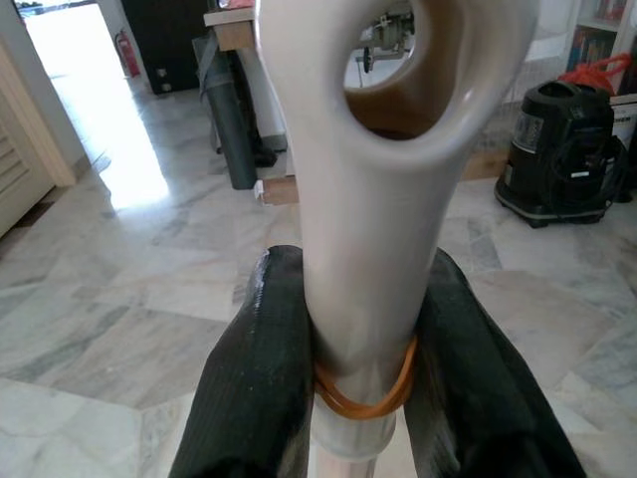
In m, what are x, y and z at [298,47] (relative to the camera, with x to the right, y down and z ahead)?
(-0.004, -0.027, 0.058)

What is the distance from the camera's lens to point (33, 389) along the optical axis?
3.394 feet

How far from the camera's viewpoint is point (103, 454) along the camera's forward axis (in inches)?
34.45

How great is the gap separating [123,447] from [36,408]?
0.287 meters

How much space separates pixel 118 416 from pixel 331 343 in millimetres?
1075

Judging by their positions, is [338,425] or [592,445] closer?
[338,425]

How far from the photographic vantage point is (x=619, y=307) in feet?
3.380

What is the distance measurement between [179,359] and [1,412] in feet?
1.407

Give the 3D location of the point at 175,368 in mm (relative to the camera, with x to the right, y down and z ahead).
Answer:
(-380, 337, 1035)

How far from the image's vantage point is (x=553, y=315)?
103.2 cm

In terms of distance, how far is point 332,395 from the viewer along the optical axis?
0.243ft

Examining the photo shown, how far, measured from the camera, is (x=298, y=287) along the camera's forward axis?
0.241 feet

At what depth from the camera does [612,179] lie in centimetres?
124.6

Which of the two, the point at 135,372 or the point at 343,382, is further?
the point at 135,372

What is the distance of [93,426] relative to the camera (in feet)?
3.048

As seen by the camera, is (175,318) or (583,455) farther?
(175,318)

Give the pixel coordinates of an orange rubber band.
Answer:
[364,409]

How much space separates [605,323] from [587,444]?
0.329 meters
